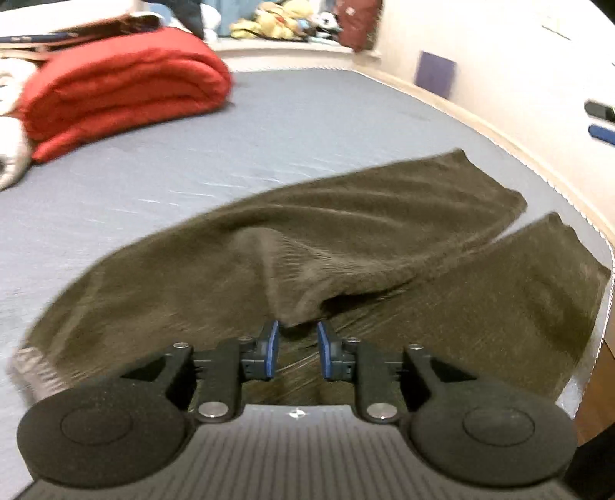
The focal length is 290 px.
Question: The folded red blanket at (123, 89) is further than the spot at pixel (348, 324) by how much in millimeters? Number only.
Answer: 235

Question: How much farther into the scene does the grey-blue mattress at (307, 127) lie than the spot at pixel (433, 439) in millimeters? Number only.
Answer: 599

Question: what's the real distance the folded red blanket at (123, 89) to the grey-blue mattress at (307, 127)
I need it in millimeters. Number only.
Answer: 474

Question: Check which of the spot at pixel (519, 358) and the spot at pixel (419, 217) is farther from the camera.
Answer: spot at pixel (419, 217)

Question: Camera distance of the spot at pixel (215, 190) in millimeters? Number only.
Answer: 427

